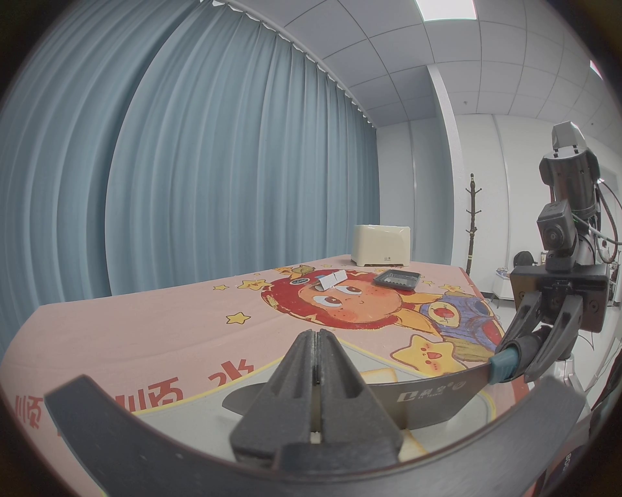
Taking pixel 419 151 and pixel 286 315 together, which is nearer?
pixel 286 315

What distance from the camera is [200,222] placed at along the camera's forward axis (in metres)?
0.78

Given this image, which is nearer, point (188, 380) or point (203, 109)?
point (188, 380)

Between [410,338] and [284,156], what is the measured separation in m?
1.27

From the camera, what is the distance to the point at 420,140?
222.7 centimetres

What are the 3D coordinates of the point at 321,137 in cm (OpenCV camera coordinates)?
(10.9, -107.7, 146.6)

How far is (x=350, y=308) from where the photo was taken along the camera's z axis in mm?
280

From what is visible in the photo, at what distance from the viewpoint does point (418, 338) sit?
17.9 cm

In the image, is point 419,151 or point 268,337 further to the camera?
point 419,151

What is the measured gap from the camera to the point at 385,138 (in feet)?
8.58

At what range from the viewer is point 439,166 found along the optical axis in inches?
82.29

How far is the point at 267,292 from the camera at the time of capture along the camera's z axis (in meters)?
0.35

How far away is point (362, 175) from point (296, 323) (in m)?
2.40

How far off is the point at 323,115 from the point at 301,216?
114.8cm

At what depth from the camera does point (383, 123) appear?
251.8cm

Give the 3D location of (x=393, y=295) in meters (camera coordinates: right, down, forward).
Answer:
(0.179, 0.103, 0.333)

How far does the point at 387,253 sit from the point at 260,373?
60.3 centimetres

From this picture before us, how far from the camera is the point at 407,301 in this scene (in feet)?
0.98

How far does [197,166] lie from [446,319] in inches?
42.73

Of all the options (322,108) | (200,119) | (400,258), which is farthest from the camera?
(322,108)

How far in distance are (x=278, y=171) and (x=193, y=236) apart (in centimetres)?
71.6

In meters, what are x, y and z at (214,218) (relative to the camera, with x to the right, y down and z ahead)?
(-0.530, -0.163, 0.855)

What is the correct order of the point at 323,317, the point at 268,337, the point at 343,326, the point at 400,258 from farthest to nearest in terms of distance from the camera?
the point at 400,258
the point at 323,317
the point at 343,326
the point at 268,337
